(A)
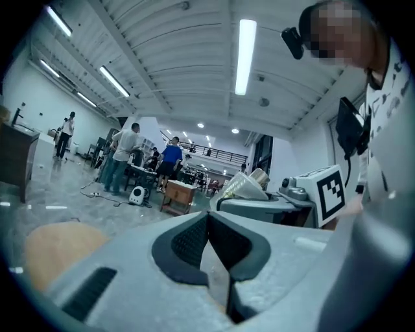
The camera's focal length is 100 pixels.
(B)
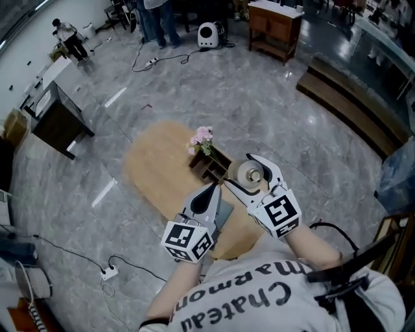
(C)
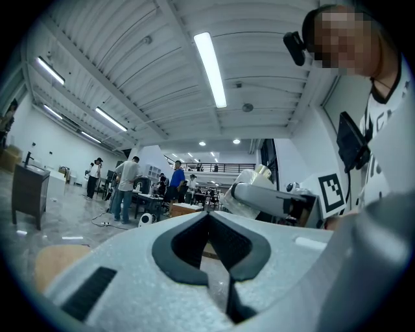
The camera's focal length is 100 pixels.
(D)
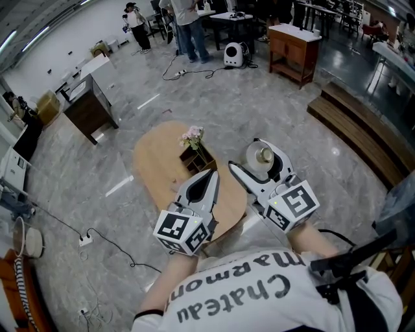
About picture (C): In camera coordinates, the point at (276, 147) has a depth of 3.15 metres.
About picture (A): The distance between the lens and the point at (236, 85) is 1.31 metres.
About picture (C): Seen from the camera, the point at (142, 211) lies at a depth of 2.62 metres.
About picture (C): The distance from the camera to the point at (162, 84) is 1.50 metres.
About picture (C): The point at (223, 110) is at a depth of 2.06 metres.
